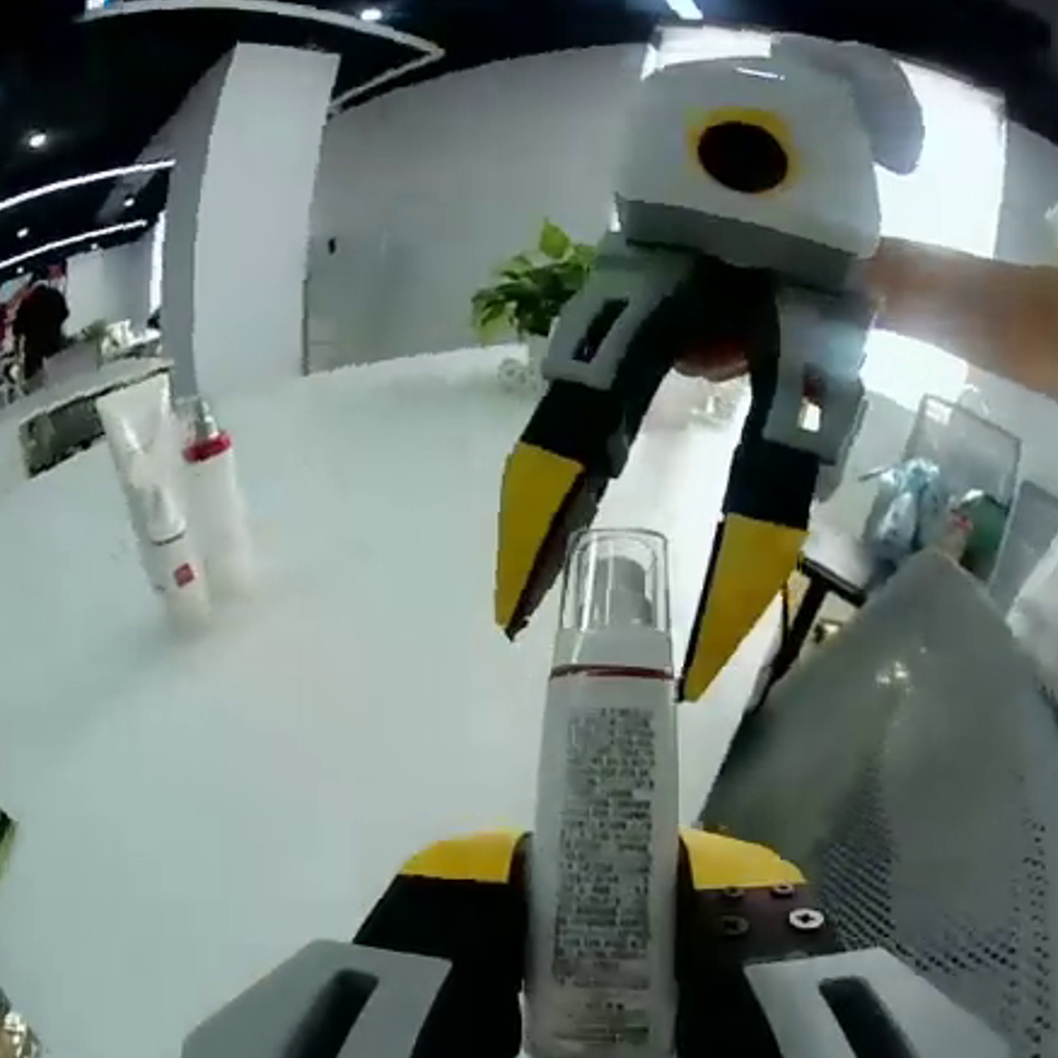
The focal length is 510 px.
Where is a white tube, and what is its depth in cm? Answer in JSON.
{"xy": [600, 996], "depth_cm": 7.0}
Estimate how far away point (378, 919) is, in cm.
6.7
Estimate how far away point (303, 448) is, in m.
0.62
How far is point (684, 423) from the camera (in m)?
0.99
